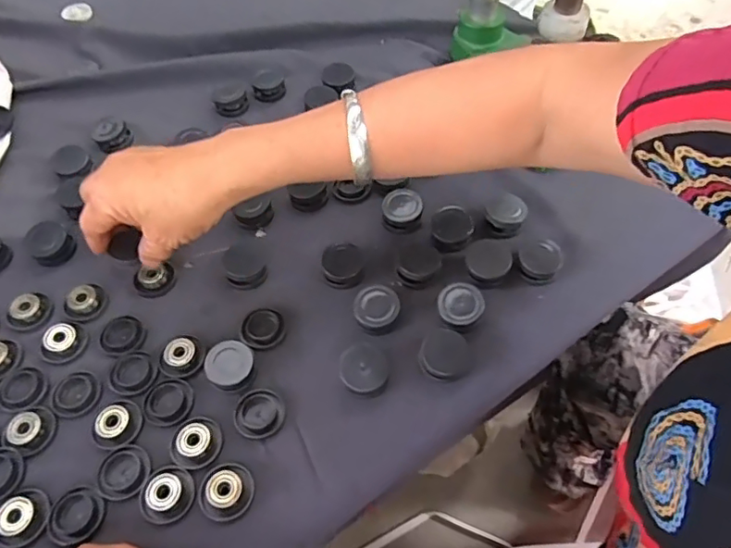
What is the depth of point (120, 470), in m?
0.352
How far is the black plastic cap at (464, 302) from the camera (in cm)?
40.6
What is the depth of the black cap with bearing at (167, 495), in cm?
34.5
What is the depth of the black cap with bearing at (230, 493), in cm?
34.6
